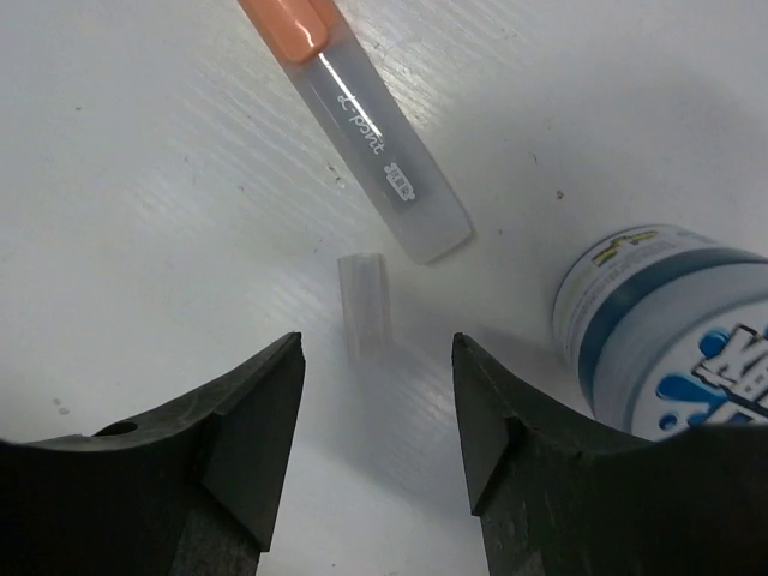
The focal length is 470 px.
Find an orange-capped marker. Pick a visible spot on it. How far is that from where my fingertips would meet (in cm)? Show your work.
Where the fingertips would meet: pixel (375, 345), depth ≈ 14.9 cm
Orange-capped marker: pixel (310, 39), depth ≈ 13.7 cm
Ahead = object depth − fingertip depth = 13.7 − 14.9 = -1.2 cm
Right of the fingertips ≈ -1.9 cm
Down from the fingertips ≈ -9.1 cm
Total distance = √(ahead² + right² + down²) = √((-1.2)² + (-1.9)² + (-9.1)²) = 9.4 cm
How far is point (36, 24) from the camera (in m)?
0.159
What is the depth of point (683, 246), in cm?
12.6
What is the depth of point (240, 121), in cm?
16.1
